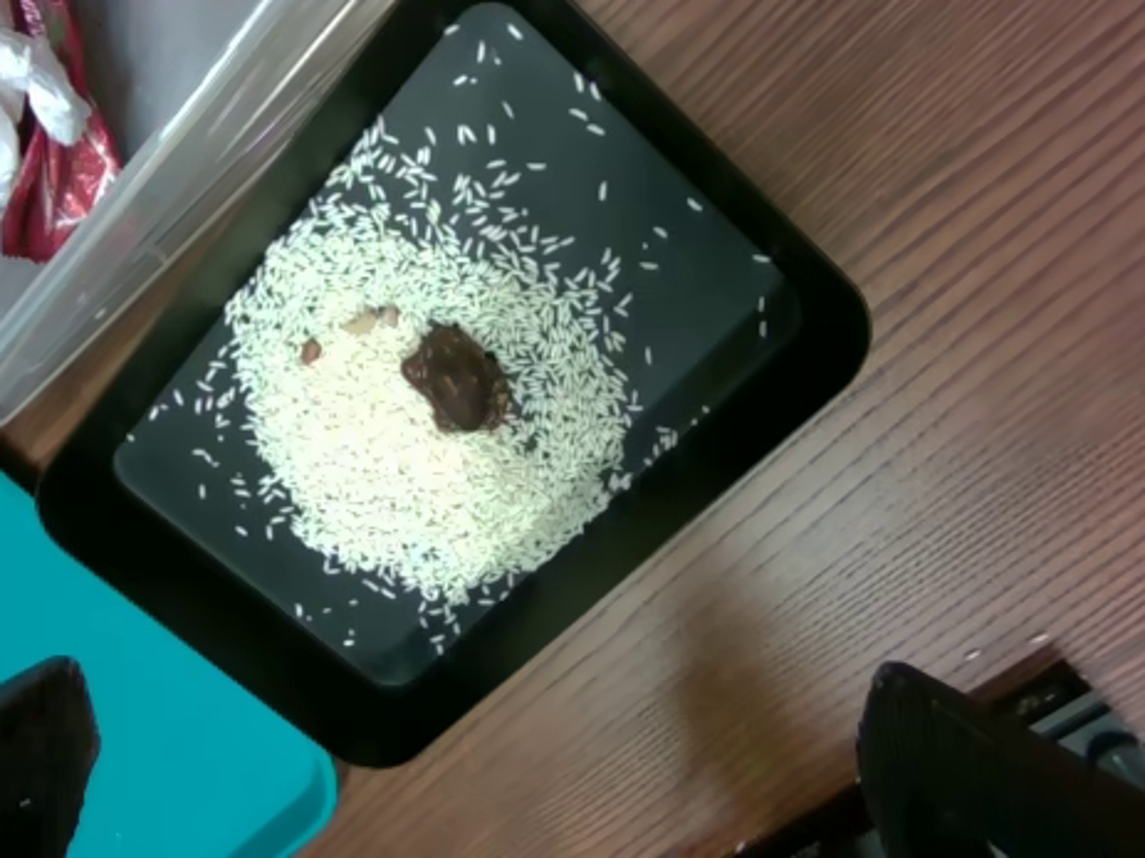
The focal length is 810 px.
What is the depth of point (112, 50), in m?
0.286
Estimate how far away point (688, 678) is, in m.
0.357
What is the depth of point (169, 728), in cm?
39.0
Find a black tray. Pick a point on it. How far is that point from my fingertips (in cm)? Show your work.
Where the fingertips would meet: at (471, 704), depth ≈ 9.5 cm
Black tray: at (372, 696), depth ≈ 36.5 cm
Forward = object depth − fingertip depth = 36.5 − 9.5 = 27.0 cm
Right of the fingertips ≈ -4.6 cm
Down from the fingertips ≈ 9.6 cm
Distance = √(forward² + right² + down²) = √(27.0² + (-4.6)² + 9.6²) = 29.0 cm
